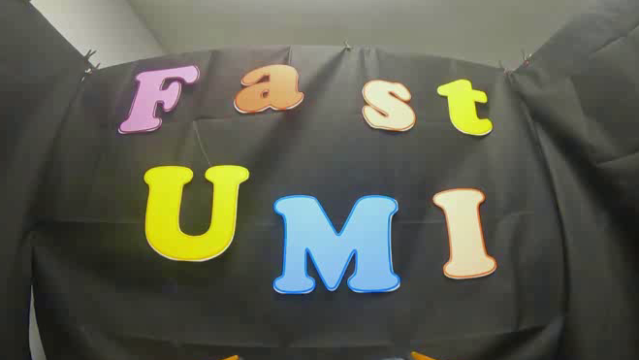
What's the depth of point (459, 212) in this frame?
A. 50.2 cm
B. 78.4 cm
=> B.
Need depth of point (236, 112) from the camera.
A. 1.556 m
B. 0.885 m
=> B.
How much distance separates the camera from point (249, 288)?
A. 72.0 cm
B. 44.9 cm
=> A.
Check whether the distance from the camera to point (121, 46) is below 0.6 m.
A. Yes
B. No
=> B.
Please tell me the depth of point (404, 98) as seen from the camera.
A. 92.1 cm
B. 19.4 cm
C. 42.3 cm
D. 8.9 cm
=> A.
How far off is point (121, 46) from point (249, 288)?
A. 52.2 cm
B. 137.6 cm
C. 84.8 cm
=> B.
